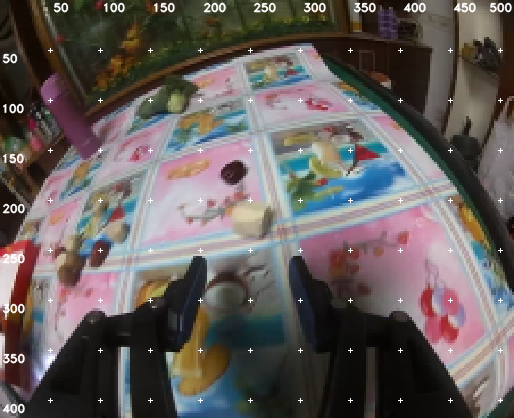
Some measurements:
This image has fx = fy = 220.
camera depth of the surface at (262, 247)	163mm
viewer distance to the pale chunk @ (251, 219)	154mm
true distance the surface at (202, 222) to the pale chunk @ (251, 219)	58mm
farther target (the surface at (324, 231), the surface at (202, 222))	the surface at (202, 222)
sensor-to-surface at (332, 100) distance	288mm
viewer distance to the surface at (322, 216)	167mm
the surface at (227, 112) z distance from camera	326mm
